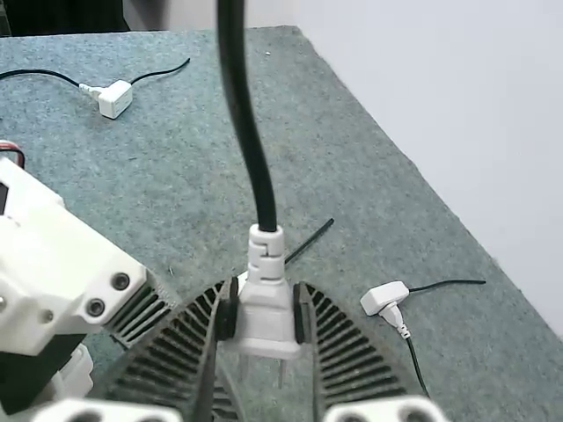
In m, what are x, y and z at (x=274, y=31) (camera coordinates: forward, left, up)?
(0.709, 0.030, 0.322)

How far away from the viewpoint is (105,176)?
45.1 cm

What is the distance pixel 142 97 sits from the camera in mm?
534

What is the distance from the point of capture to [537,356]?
470mm

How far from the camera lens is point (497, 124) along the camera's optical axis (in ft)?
1.622

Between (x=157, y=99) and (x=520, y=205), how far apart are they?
489mm

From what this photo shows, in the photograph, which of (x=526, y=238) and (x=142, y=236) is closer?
(x=142, y=236)

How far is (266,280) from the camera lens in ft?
0.409

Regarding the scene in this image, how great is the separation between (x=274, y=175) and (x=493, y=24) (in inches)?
12.50

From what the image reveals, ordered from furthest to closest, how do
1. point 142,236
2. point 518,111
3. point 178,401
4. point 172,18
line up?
point 172,18 → point 518,111 → point 142,236 → point 178,401

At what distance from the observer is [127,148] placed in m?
0.480

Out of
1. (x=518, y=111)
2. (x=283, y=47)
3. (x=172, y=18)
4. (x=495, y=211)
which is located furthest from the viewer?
(x=172, y=18)

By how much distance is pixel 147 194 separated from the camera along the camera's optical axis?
0.451 meters

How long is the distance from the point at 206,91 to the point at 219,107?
0.035 metres

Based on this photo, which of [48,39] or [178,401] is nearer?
[178,401]

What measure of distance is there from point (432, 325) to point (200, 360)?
1.380 feet

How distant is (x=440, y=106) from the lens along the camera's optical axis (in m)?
0.554

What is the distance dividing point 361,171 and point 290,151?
0.106m

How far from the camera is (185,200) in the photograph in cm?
46.0

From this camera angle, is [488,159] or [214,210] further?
[488,159]

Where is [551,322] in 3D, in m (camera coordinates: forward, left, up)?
(0.498, -0.327, -0.139)

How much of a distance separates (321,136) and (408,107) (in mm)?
140

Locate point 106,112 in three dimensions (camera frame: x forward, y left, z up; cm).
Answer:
(49.4, 22.8, 12.3)
